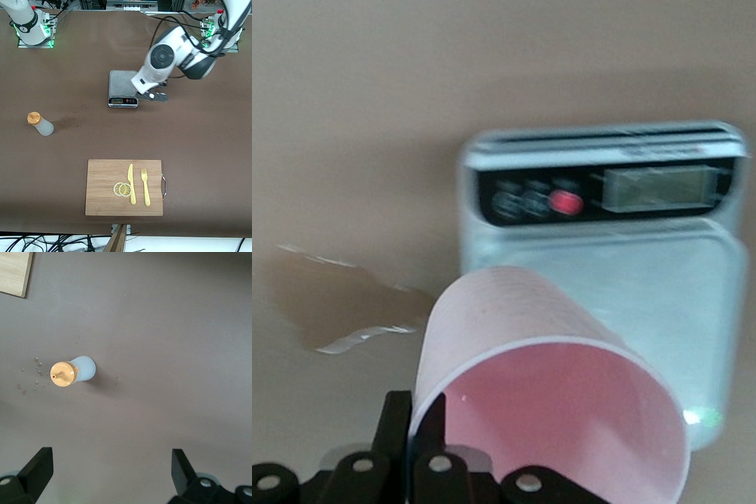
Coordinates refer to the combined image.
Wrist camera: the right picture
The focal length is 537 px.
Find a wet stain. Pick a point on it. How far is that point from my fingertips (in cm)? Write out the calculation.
Where the fingertips would meet: pixel (414, 425), depth ≈ 16.4 cm
Wet stain: pixel (333, 307), depth ≈ 31.8 cm
Forward = object depth - fingertip depth = 31.8 - 16.4 = 15.4 cm
Right of the fingertips ≈ -5.7 cm
Down from the fingertips ≈ -1.2 cm
Distance = sqrt(forward^2 + right^2 + down^2) = sqrt(15.4^2 + (-5.7)^2 + (-1.2)^2) = 16.5 cm
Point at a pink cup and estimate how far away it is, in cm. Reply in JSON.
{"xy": [554, 417], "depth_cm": 20.2}
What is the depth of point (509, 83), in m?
0.277
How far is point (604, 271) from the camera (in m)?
0.282
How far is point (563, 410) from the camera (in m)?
0.202
